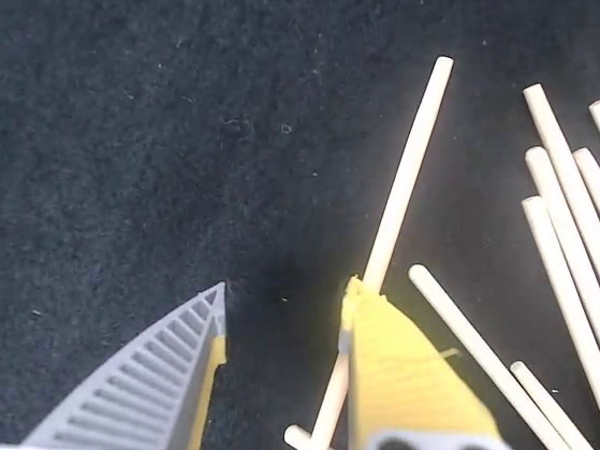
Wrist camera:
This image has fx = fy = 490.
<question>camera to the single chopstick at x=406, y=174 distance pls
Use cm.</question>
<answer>14.3 cm</answer>
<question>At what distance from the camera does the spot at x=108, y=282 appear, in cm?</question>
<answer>13.8 cm</answer>
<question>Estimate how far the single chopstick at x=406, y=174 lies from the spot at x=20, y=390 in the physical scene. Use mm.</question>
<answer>128 mm</answer>
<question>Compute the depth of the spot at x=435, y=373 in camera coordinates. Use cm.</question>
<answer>10.2 cm</answer>
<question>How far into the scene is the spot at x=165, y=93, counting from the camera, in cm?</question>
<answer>13.5 cm</answer>
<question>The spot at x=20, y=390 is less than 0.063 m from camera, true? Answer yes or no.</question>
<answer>No</answer>
